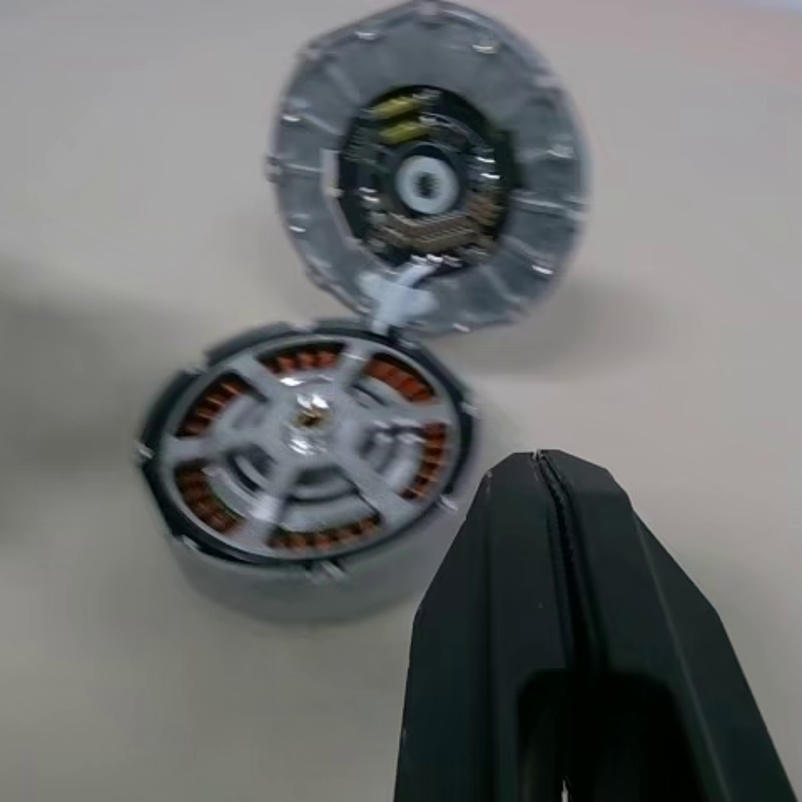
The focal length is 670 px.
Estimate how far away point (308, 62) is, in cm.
18.4
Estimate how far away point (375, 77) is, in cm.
18.4
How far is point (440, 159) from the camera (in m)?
0.194
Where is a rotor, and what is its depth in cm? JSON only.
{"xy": [313, 436], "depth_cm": 19.2}
